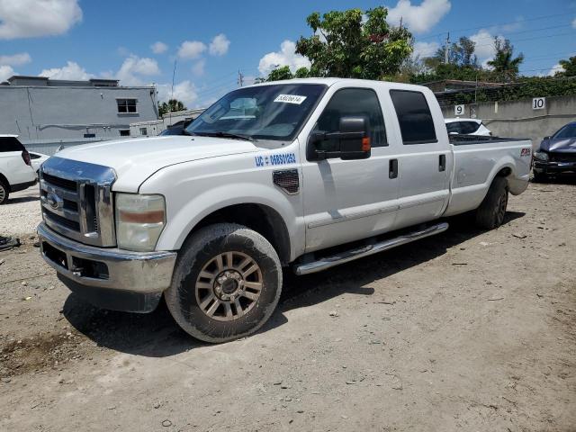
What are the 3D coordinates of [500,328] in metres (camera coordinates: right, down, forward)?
(1.70, 0.90, 3.78)

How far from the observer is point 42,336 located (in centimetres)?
369

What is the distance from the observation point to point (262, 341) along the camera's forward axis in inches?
139

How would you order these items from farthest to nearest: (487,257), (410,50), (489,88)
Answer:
(489,88) > (410,50) > (487,257)

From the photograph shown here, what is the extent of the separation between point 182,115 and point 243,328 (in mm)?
30564

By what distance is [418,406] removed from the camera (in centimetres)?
275

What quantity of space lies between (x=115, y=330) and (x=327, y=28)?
16.3 metres

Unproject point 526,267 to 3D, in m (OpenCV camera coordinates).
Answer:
(2.64, 0.57, 5.25)

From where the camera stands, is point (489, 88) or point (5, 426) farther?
point (489, 88)

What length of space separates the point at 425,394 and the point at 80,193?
2.54m

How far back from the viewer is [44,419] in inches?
104

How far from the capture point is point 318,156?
379 cm

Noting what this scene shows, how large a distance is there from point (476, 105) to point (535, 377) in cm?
2179

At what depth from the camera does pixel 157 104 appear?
1688 inches

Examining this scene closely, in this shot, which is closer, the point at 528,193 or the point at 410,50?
the point at 528,193

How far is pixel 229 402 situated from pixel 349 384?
0.75 metres

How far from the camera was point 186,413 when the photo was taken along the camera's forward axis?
2686mm

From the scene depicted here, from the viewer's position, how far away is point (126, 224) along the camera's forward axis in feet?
9.82

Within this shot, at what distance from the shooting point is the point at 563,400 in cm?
281

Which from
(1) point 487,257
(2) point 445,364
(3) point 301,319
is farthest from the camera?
(1) point 487,257

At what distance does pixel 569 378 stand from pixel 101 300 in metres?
3.12

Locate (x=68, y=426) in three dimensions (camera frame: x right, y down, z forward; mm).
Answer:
(-1202, 1153, 2590)

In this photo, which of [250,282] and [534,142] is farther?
[534,142]
